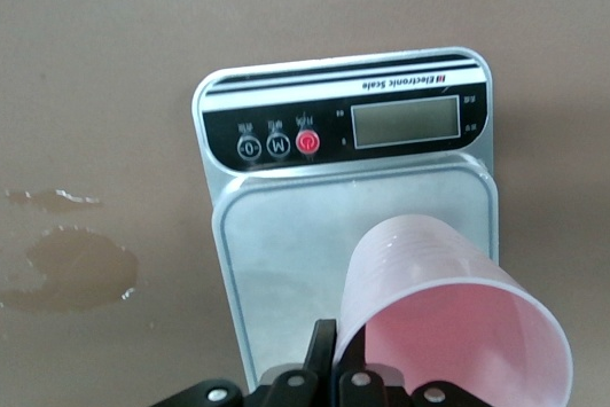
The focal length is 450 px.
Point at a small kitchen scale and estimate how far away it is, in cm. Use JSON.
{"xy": [321, 150], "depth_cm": 22.4}
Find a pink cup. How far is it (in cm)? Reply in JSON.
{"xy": [446, 317], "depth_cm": 21.8}
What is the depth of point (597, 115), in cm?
25.2
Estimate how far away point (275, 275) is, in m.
0.228
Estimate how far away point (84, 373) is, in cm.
27.5
